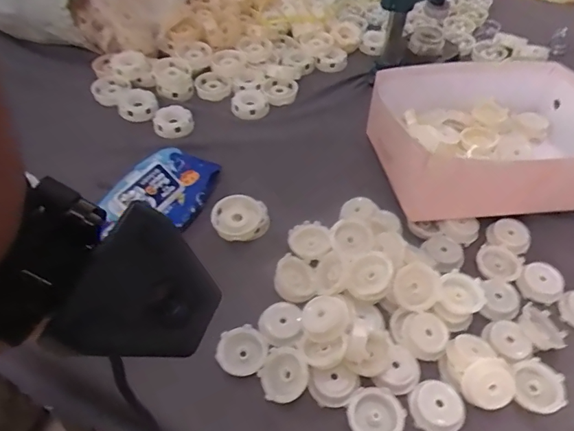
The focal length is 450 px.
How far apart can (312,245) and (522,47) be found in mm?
619

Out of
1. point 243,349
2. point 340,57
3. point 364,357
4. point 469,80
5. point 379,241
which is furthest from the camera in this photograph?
point 340,57

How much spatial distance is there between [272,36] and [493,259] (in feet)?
1.846

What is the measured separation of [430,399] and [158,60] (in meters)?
0.656

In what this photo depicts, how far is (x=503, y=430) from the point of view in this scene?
457mm

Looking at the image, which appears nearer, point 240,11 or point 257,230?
point 257,230

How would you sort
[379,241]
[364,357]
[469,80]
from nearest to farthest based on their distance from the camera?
1. [364,357]
2. [379,241]
3. [469,80]

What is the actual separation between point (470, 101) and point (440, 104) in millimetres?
49

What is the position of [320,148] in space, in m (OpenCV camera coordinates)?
(0.055, -0.110, 0.740)

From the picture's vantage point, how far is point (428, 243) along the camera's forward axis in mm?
593

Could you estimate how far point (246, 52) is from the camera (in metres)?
0.836

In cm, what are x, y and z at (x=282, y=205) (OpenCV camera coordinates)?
(-0.7, -1.7, 75.0)

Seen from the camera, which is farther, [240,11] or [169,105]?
[240,11]

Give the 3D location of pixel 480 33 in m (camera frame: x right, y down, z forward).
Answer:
(0.399, -0.377, 0.933)

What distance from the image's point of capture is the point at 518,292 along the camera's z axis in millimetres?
552

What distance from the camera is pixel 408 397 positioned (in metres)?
0.471

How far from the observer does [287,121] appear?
0.765m

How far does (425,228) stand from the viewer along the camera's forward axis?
24.01 inches

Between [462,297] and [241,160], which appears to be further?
[241,160]

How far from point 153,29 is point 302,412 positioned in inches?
26.75

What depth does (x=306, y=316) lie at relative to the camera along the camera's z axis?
49.6 cm

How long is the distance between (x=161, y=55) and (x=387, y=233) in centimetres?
51.0

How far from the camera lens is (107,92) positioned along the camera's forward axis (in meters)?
0.728
